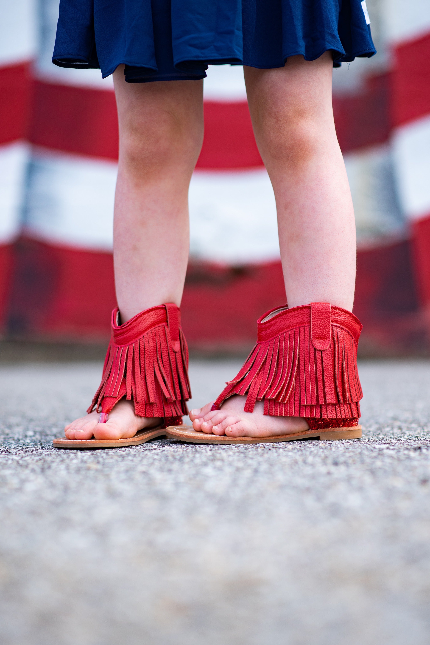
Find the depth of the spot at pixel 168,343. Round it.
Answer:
88 centimeters.
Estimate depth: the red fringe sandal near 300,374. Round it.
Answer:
Estimated at 82 centimeters.
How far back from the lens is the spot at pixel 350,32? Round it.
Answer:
It's 87 centimeters away.
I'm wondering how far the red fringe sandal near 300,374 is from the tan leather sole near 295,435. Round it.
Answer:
I get 6 centimeters.
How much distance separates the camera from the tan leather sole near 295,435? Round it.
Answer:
82 centimeters from the camera.
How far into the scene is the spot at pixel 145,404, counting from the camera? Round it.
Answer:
About 86 centimeters from the camera.
